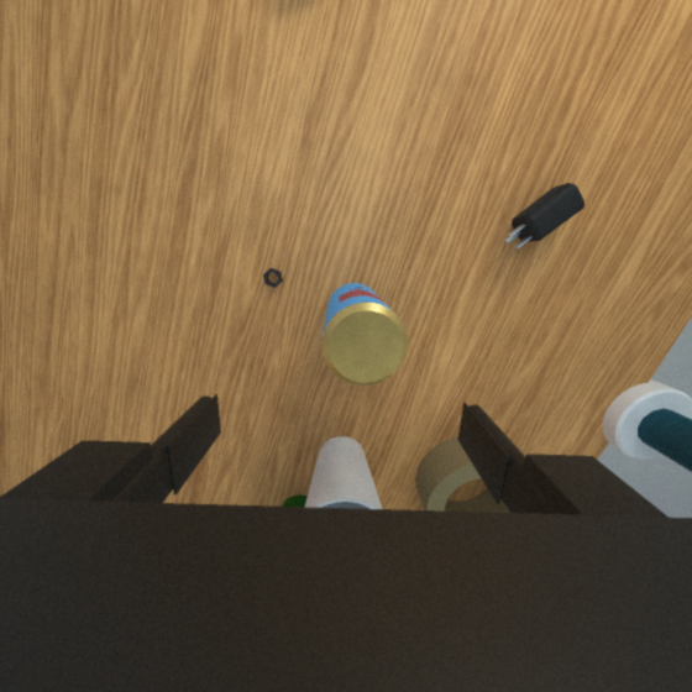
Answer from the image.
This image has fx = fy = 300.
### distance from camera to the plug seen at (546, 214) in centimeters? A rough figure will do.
26 cm.

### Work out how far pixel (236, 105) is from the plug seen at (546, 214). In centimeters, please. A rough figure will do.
28 cm.

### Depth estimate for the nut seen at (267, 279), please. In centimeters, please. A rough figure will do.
29 cm.

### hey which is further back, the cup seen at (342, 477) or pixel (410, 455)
Pixel (410, 455).

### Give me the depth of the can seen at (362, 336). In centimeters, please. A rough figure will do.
18 cm.

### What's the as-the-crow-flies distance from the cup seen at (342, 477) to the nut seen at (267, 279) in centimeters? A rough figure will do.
20 cm.

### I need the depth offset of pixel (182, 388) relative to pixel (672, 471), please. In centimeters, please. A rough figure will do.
-109 cm.

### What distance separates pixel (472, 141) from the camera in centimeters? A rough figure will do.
27 cm.

